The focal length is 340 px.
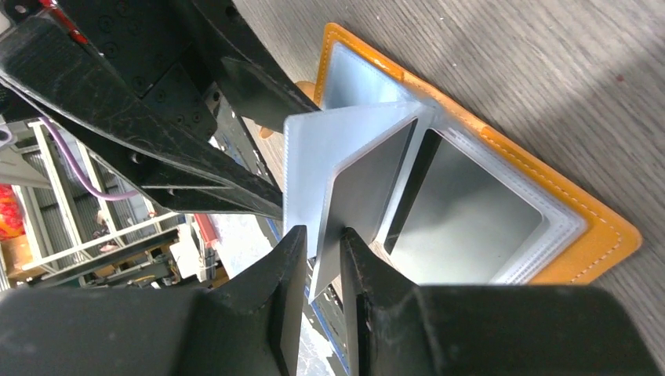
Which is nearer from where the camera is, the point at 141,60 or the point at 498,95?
the point at 498,95

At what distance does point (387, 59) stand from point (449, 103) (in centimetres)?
3.7

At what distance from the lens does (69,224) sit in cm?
346.6

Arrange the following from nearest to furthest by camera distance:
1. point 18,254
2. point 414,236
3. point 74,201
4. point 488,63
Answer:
point 488,63
point 414,236
point 18,254
point 74,201

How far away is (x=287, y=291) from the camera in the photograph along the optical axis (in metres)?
0.083

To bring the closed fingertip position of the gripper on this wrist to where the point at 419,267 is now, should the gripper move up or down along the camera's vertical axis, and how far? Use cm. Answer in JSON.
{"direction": "down", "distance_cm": 2.4}

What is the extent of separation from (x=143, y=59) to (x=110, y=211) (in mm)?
4133

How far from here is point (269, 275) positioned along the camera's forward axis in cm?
8.9

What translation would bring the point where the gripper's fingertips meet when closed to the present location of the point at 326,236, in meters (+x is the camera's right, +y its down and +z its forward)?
(0.002, -0.001, -0.022)

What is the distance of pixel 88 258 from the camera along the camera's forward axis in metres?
3.491

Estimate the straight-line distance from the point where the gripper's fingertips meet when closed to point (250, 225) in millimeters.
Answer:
339

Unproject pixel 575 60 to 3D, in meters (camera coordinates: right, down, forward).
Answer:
(0.071, -0.038, 0.097)

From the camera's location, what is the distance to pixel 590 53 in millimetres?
93

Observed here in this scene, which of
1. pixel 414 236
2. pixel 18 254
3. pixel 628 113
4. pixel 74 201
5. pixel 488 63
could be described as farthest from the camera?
pixel 74 201

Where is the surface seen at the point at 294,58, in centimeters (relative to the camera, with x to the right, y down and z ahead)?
(-2.3, -9.0, 22.7)

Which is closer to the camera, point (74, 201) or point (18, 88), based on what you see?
point (18, 88)

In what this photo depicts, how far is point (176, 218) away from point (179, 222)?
0.062 m

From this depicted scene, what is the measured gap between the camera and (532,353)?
0.030 m

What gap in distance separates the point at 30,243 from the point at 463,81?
4.337 metres

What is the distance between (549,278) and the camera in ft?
0.398

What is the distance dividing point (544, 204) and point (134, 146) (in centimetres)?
14.9

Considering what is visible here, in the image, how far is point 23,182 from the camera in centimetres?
331.6

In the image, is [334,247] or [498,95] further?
[334,247]

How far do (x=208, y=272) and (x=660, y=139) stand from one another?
3.592ft

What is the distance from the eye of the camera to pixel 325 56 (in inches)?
7.29

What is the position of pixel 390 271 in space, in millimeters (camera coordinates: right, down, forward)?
(17, 22, 92)

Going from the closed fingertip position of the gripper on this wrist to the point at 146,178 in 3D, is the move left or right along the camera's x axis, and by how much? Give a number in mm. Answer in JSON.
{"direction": "left", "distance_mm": 85}
